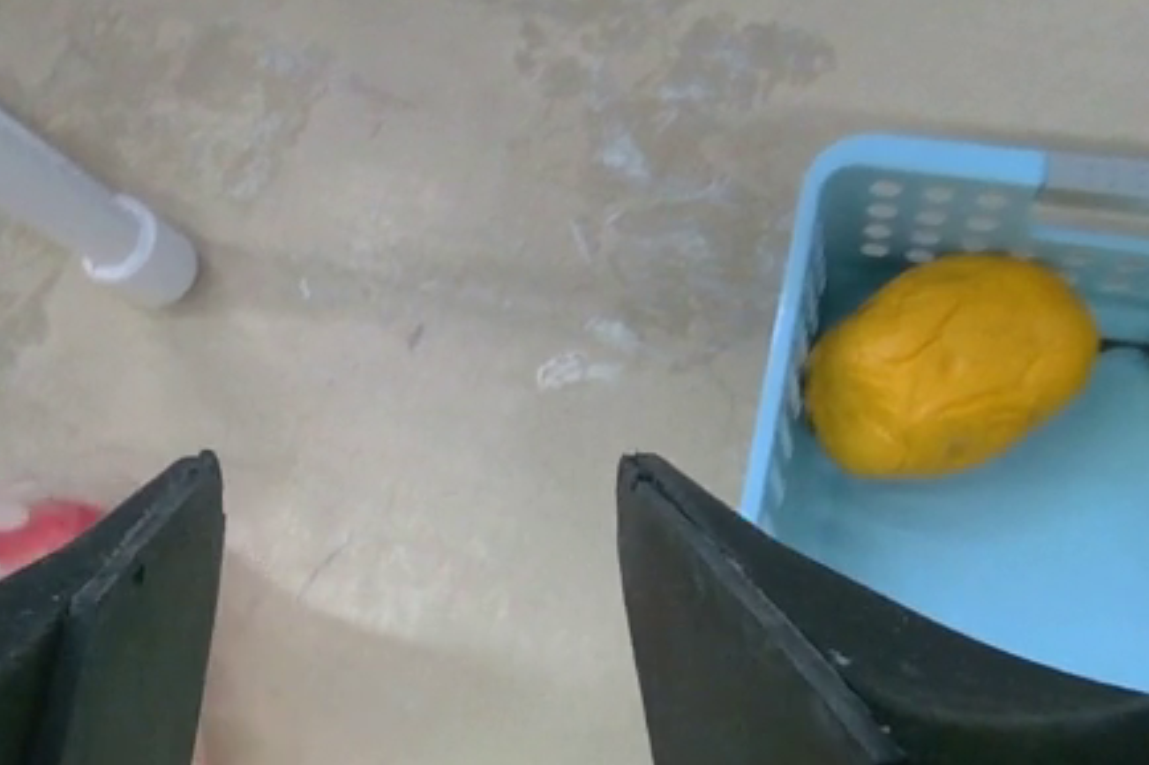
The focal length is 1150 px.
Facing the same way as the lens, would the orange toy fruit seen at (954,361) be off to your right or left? right
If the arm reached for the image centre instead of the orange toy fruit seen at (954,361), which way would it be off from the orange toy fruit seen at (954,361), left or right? left
